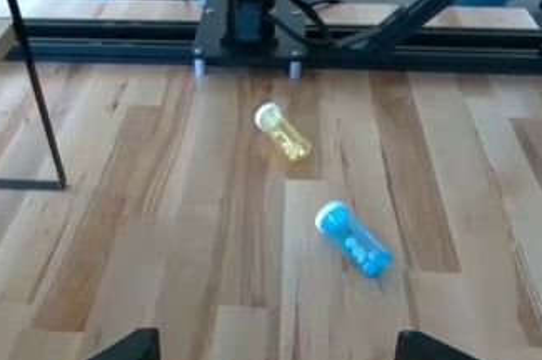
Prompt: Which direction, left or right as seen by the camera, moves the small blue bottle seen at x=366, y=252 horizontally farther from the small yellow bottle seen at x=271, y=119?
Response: right

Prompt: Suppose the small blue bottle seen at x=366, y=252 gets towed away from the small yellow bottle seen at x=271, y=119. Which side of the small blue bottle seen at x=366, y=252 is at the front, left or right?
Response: right

